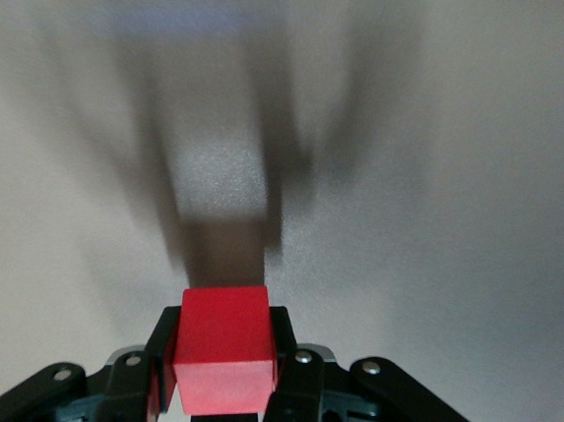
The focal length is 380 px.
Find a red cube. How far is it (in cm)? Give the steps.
Location: (223, 363)
Opposite edges: (176, 352), (274, 349)
Apparent span = sqrt((274 - 176)^2 + (352 - 349)^2) = 98 px
Actual span: about 3.4 cm
Depth = focal length * actual span / apparent span = 380 * 3.4 / 98 = 13.2 cm
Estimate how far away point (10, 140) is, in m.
0.14
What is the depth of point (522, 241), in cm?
17.7
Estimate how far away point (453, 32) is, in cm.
12.8
